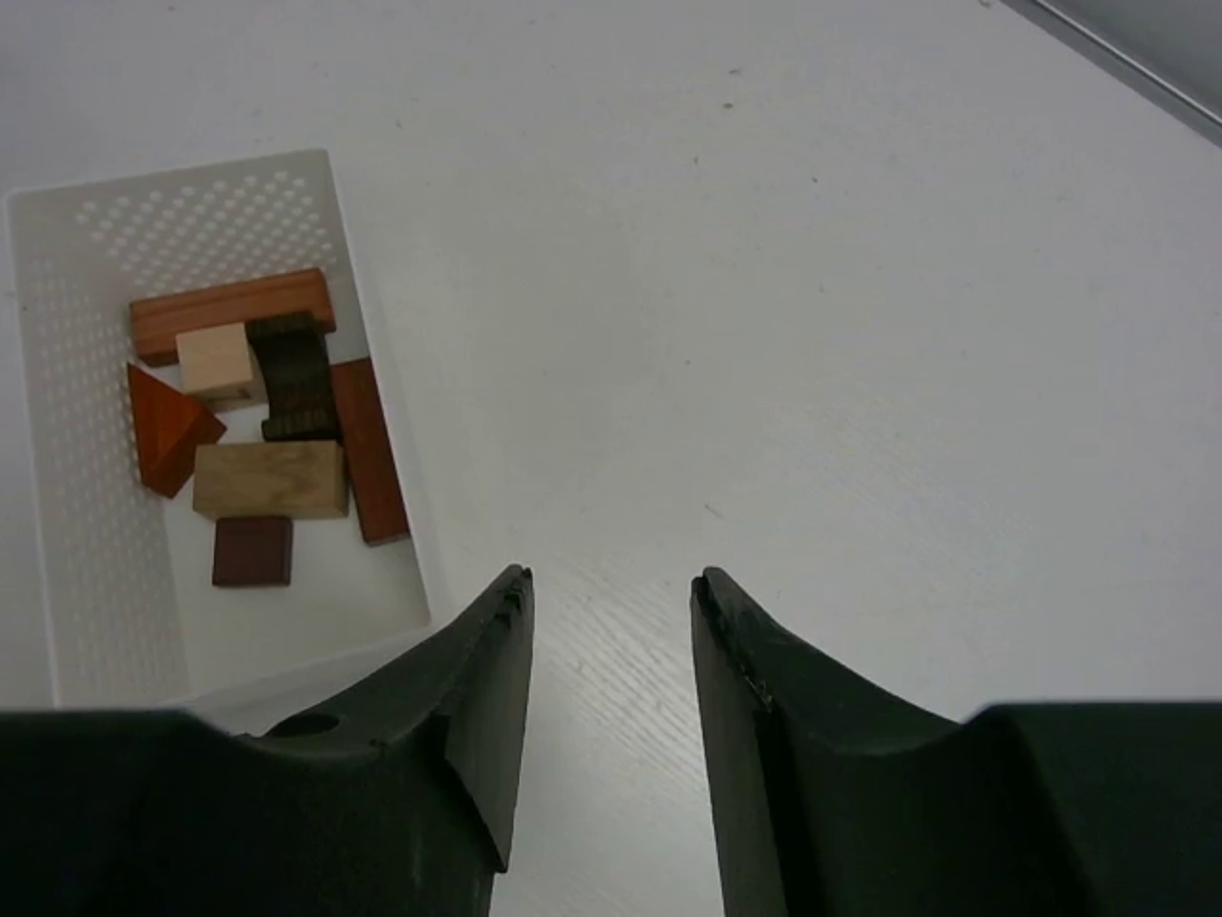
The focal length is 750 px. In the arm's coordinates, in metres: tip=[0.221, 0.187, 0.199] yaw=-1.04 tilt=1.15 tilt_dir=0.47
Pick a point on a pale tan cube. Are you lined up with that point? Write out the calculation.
Pale tan cube: pixel (222, 377)
Spot straight below the gripper: (562, 652)
Offset right in the image ≈ -0.151 m
Offset up in the image ≈ 0.114 m
Image right, in the arm's axes = (cos(yaw), sin(yaw)) = (cos(-1.04), sin(-1.04)) = (0.506, -0.862)
Image up, in the arm's axes = (-sin(yaw), cos(yaw)) = (0.862, 0.506)
Move = offset right × image right + offset up × image up = -0.151 × (0.506, -0.862) + 0.114 × (0.862, 0.506) = (0.022, 0.188) m
Target = tip + move = (0.221, 0.187) + (0.022, 0.188) = (0.243, 0.375) m
Length of the move = √(0.022² + 0.188²) = 0.189 m
Lined up (within 0.02 m)? 0.189 ≥ 0.02, so no
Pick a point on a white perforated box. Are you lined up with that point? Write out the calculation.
White perforated box: pixel (142, 631)
Spot straight below the gripper: (562, 652)
Offset right in the image ≈ -0.166 m
Offset up in the image ≈ 0.006 m
Image right, in the arm's axes = (cos(yaw), sin(yaw)) = (cos(-1.04), sin(-1.04)) = (0.506, -0.862)
Image up, in the arm's axes = (-sin(yaw), cos(yaw)) = (0.862, 0.506)
Move = offset right × image right + offset up × image up = -0.166 × (0.506, -0.862) + 0.006 × (0.862, 0.506) = (-0.079, 0.146) m
Target = tip + move = (0.221, 0.187) + (-0.079, 0.146) = (0.142, 0.333) m
Length of the move = √((-0.079)² + 0.146²) = 0.166 m
Lined up (within 0.02 m)? 0.166 ≥ 0.02, so no
